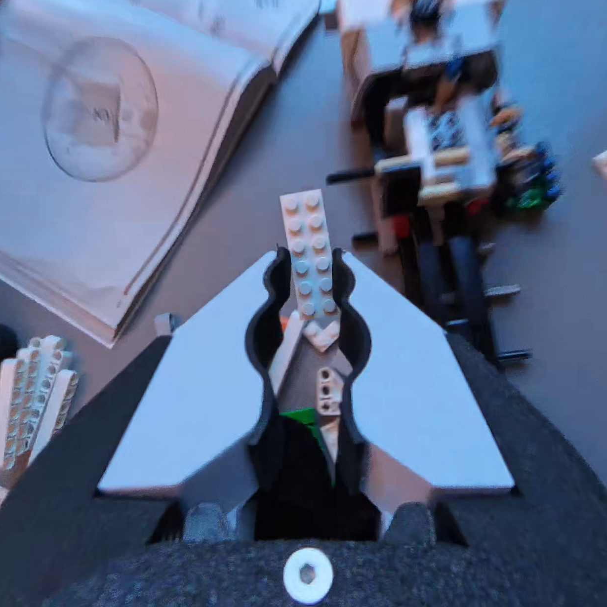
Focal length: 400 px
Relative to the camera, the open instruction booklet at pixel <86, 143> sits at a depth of 253 millimetres.
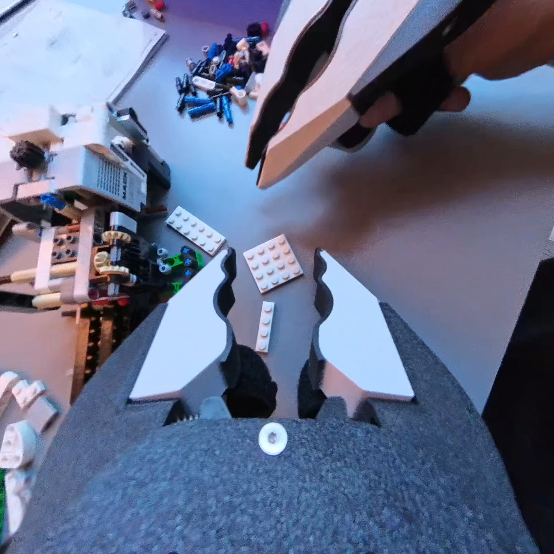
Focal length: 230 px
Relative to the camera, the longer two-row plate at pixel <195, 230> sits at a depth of 174 millimetres.
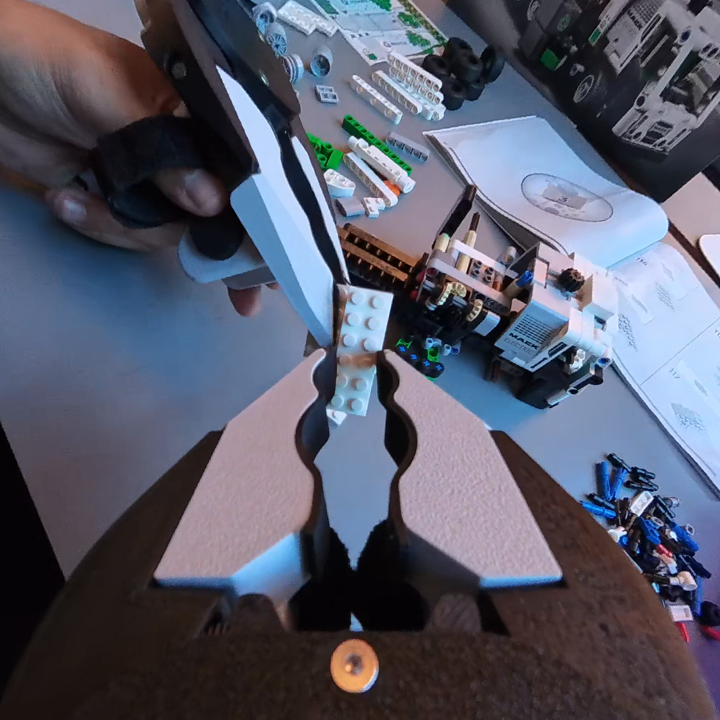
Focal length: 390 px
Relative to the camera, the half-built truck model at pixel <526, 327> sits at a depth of 220 millimetres.
